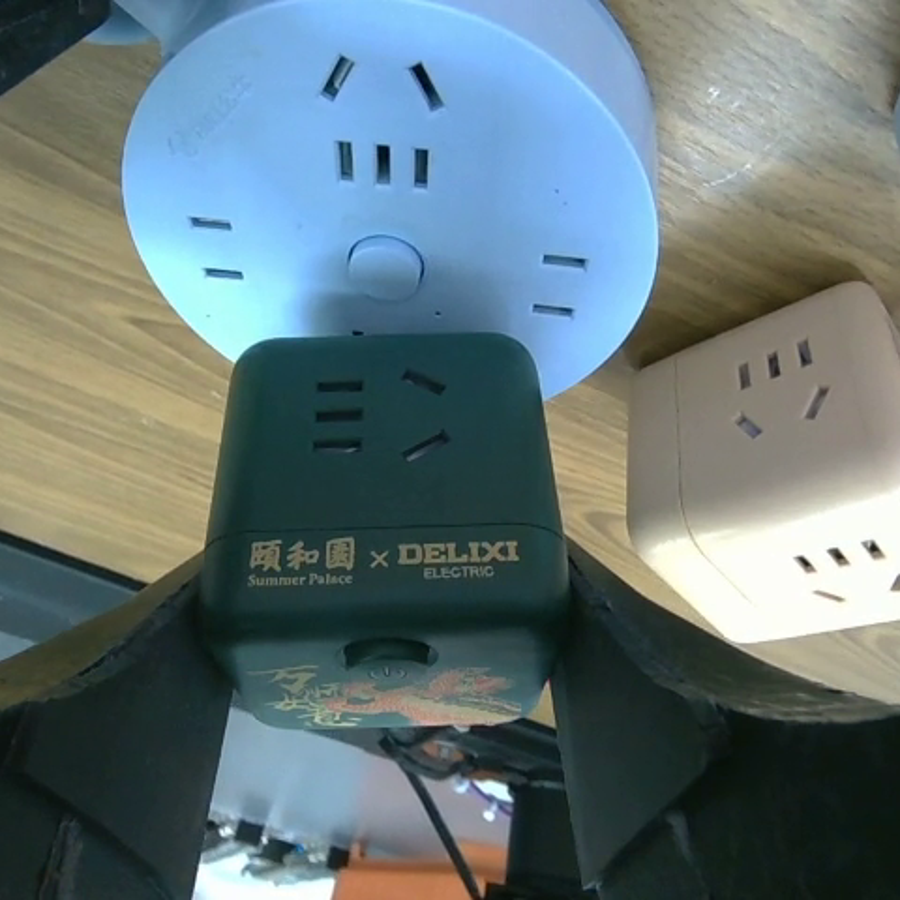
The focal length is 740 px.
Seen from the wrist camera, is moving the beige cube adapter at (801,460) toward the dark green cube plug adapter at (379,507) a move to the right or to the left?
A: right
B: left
B
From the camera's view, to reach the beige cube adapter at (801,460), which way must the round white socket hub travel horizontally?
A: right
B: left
A
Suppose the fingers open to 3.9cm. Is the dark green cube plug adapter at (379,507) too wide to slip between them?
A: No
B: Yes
B
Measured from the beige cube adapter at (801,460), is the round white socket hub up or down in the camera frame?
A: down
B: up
B
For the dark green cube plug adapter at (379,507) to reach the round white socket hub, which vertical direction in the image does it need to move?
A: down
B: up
B
